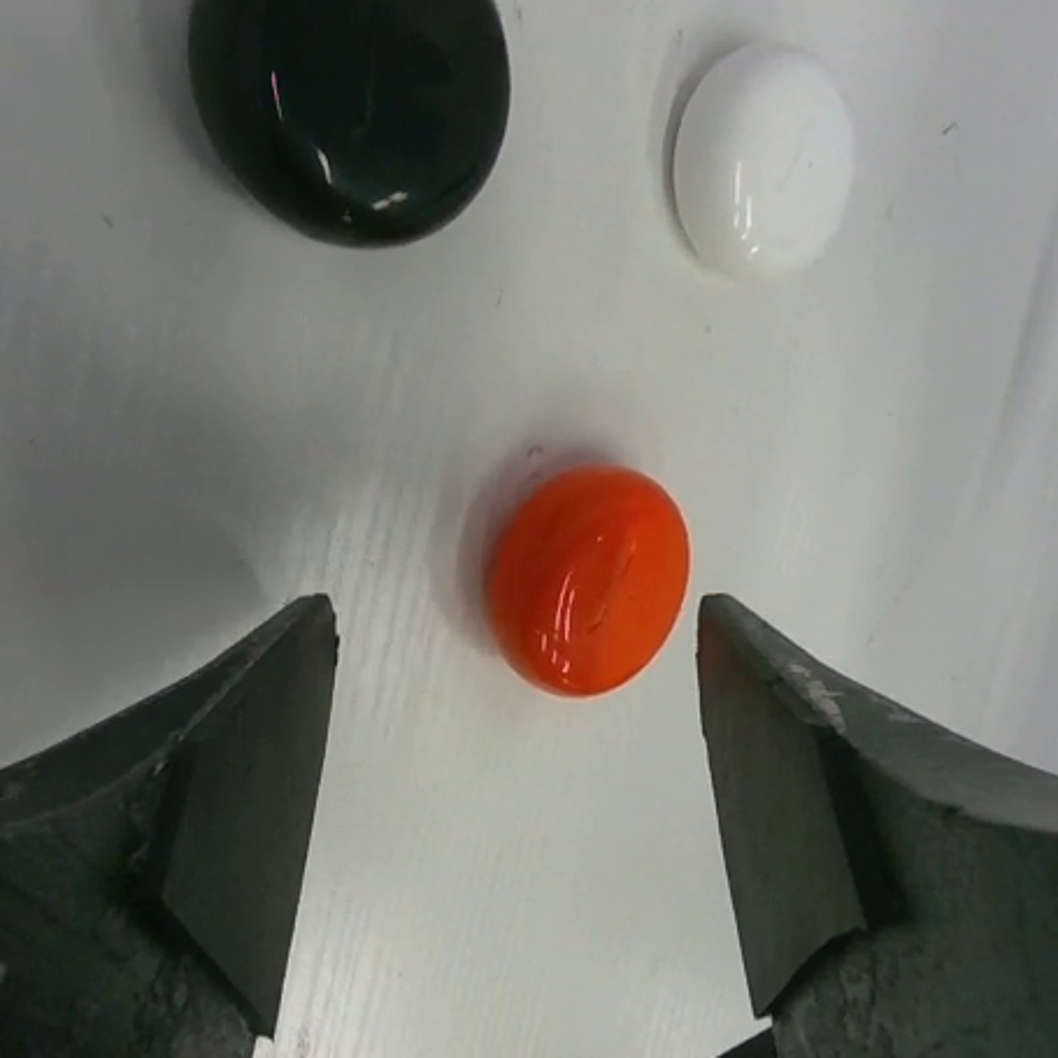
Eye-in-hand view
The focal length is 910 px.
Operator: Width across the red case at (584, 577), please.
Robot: 0.048 metres
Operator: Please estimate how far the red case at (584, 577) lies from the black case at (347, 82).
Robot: 0.096 metres
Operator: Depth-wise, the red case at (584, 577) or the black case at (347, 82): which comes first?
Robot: the black case
